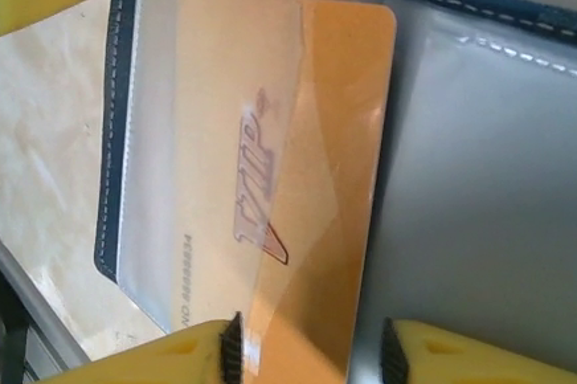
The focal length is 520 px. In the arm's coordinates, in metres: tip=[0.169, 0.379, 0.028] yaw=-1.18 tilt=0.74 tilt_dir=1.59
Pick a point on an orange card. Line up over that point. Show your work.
Orange card: at (309, 156)
Going straight down, the gripper lands at: (337, 328)
Offset right in the image: about -0.006 m
Offset up in the image: about 0.032 m
Image right, in the arm's axes = (cos(yaw), sin(yaw)) = (cos(-1.18), sin(-1.18)) = (0.381, -0.925)
Image up, in the arm's axes = (-sin(yaw), cos(yaw)) = (0.925, 0.381)
Move = offset right * image right + offset up * image up = -0.006 * (0.381, -0.925) + 0.032 * (0.925, 0.381) = (0.027, 0.018) m
New position = tip + move = (0.169, 0.379) + (0.027, 0.018) = (0.196, 0.397) m
Distance to move = sqrt(0.027^2 + 0.018^2) = 0.032 m
Lined up before moving (within 0.02 m)? 0.032 >= 0.02, so no
